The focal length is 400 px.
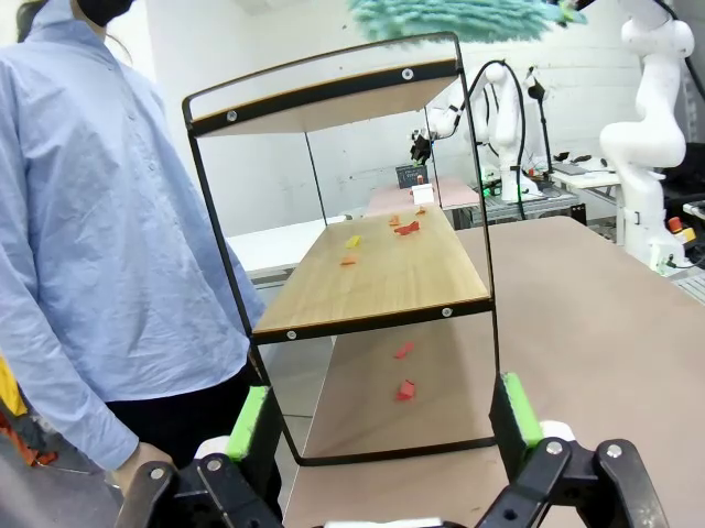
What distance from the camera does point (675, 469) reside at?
0.809ft

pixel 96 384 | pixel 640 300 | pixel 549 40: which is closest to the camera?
pixel 96 384

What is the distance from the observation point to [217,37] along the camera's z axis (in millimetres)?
2284

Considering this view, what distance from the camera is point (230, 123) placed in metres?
0.27

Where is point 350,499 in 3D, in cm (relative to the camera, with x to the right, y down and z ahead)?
(-0.9, 19.8, 32.7)

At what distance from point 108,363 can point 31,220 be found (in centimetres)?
18.4

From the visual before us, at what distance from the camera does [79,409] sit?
317 mm

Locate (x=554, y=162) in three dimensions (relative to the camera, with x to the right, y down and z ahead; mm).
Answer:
(1325, -834, 2415)

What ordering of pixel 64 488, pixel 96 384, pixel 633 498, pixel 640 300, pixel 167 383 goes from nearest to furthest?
pixel 633 498, pixel 96 384, pixel 167 383, pixel 640 300, pixel 64 488

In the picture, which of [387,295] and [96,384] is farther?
[96,384]

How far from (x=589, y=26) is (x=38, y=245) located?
13.630 feet

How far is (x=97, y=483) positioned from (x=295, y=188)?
2.83 meters

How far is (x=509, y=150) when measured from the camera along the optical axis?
1.82 metres

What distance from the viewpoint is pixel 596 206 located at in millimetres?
3434

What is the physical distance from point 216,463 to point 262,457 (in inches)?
0.87

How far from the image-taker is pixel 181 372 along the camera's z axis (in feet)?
1.50

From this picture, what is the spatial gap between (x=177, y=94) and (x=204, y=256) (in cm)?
174.0

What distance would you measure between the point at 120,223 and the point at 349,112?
0.28 metres

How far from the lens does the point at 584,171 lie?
208.0 centimetres

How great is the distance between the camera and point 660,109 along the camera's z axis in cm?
67.4

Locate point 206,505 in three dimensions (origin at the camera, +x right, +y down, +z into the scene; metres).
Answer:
(-0.040, 0.057, 0.086)

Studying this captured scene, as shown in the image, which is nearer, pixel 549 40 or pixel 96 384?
pixel 96 384

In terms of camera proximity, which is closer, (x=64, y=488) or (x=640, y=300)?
(x=640, y=300)
